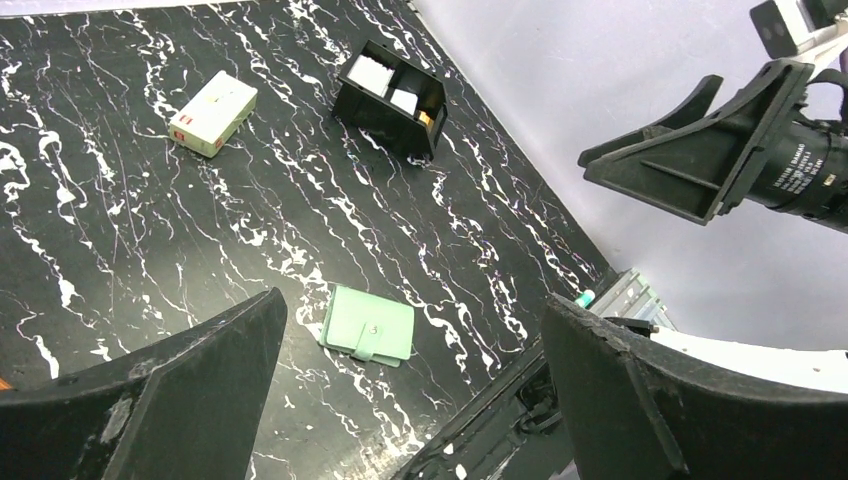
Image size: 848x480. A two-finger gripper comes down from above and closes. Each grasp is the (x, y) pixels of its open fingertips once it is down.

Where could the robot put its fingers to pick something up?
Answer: [[171, 115], [234, 151]]

